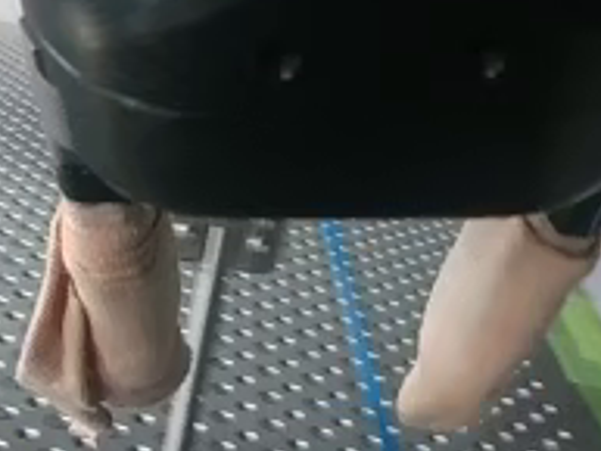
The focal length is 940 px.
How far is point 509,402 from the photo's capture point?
42.9 centimetres

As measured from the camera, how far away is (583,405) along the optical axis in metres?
0.44

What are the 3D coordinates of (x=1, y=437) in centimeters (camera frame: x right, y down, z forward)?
(-10.4, 7.3, 32.0)

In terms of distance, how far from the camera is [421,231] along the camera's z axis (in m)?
0.60

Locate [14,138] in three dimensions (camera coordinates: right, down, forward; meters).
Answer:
(-0.179, -0.054, 0.590)

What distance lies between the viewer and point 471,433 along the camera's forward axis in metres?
0.39

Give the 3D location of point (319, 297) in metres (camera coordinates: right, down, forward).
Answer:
(0.010, 0.036, 0.481)

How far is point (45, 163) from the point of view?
56.6 centimetres

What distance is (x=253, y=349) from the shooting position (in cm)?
41.5

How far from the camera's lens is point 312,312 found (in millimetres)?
464

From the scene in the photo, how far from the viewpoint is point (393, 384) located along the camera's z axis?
416 millimetres

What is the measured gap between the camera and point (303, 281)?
1.621 feet
